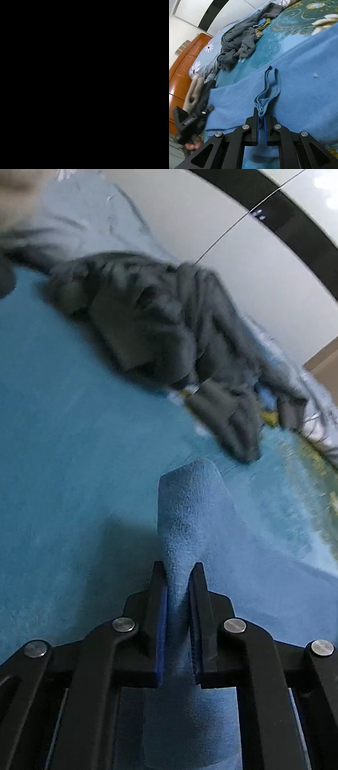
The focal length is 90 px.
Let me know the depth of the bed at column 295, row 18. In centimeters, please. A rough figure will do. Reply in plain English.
About 20 cm.

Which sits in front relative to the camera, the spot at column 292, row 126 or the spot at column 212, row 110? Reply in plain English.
the spot at column 292, row 126

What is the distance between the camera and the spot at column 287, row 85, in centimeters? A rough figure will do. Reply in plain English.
Close to 12 cm.

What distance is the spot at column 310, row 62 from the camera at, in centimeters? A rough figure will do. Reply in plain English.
The depth is 11 cm.

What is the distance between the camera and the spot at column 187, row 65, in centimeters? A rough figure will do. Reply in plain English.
92 cm or so.

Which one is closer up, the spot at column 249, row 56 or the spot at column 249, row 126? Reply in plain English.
The spot at column 249, row 126, by the look of it.

